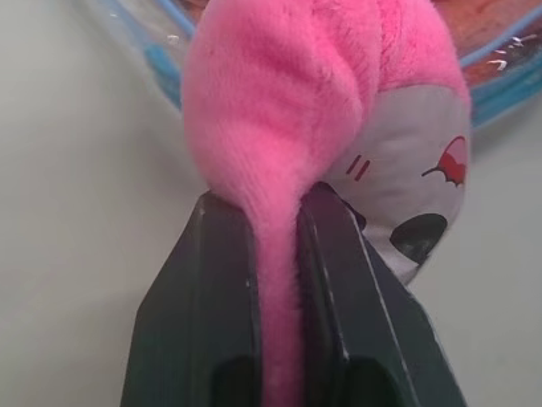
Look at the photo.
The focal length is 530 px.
Input: What's the camera depth reading for the soft pink plush toy at (313, 76)? A rough figure will do.
Output: around 3 in
Input: Report the point-to-point distance between the spot at pixel (305, 117) and the spot at pixel (411, 112). A rough figure will do.
Output: around 1 in
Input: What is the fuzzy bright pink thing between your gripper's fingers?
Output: Part of a plush toy
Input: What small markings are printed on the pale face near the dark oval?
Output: There are short red dashes and a pinkish-red shape with a dark curved outline.
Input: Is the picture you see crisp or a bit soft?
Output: The picture is a bit soft, with fine details slightly blurred.
Input: How far from the camera would you say the spot at pixel (411, 112) is? A rough figure will do.
Output: around 4 in
